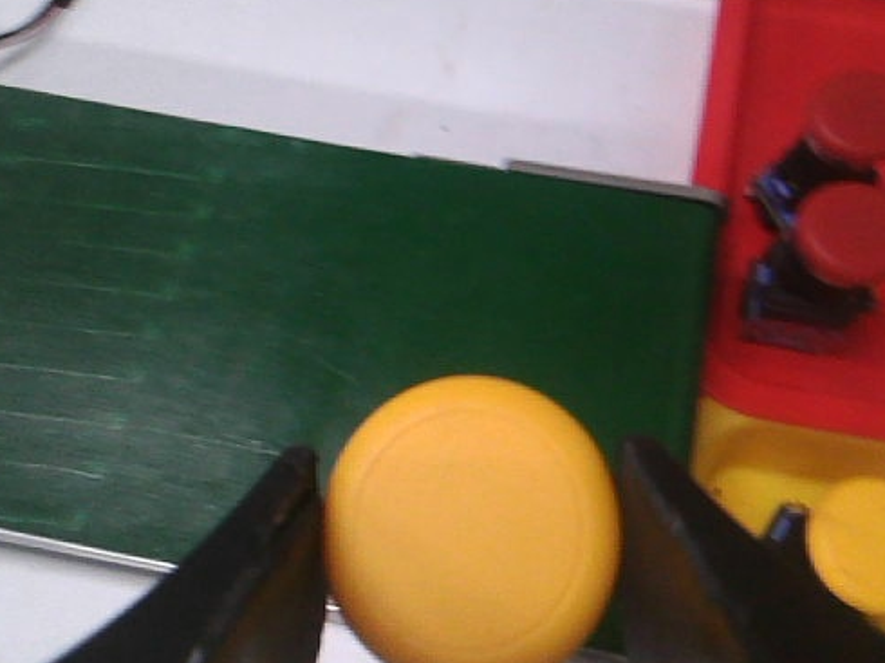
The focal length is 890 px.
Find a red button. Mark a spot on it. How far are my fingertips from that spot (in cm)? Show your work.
Where the fingertips would meet: pixel (484, 514), depth ≈ 11.7 cm
Red button: pixel (855, 232), depth ≈ 28.8 cm
Forward = object depth − fingertip depth = 28.8 − 11.7 = 17.1 cm
Right of the fingertips ≈ 12.4 cm
Down from the fingertips ≈ -4.4 cm
Straight-line distance = √(forward² + right² + down²) = √(17.1² + 12.4² + (-4.4)²) = 21.6 cm
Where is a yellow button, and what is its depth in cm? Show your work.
Position in the image: (474, 524)
Opposite edges: (326, 533), (618, 533)
Apparent span = 618 − 326 = 292 px
Real span ≈ 3.5 cm
Distance from the camera = focal length × real span / apparent span = 890 × 3.5 / 292 = 10.7 cm
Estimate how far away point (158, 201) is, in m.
0.304
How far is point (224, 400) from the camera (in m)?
0.276
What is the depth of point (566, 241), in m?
0.297
